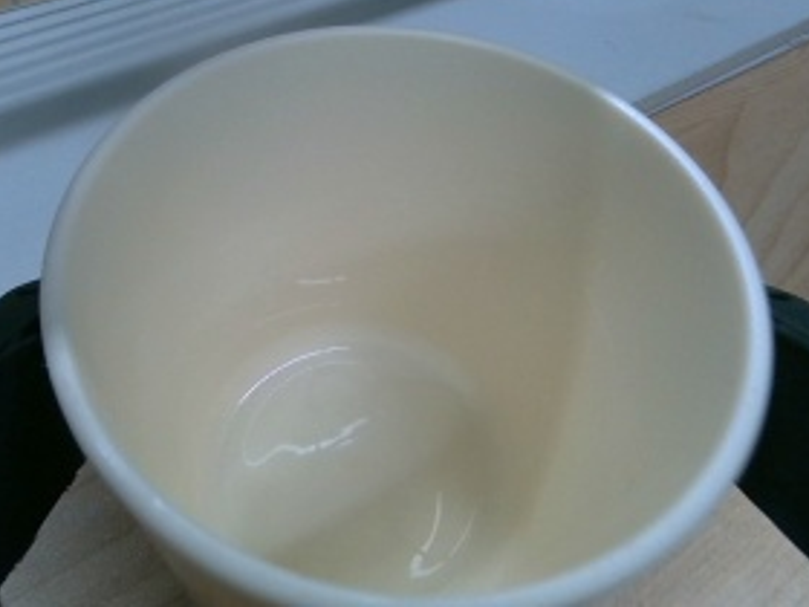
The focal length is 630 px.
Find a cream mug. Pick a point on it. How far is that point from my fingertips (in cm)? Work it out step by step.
Where the fingertips would meet: at (380, 296), depth ≈ 11.2 cm
Cream mug: at (405, 319), depth ≈ 12.8 cm
Forward = object depth − fingertip depth = 12.8 − 11.2 = 1.6 cm
Right of the fingertips ≈ 0.7 cm
Down from the fingertips ≈ 0.6 cm
Straight-line distance = √(forward² + right² + down²) = √(1.6² + 0.7² + 0.6²) = 1.8 cm
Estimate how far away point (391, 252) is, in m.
0.118
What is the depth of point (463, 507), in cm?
11.3
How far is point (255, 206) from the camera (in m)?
0.101
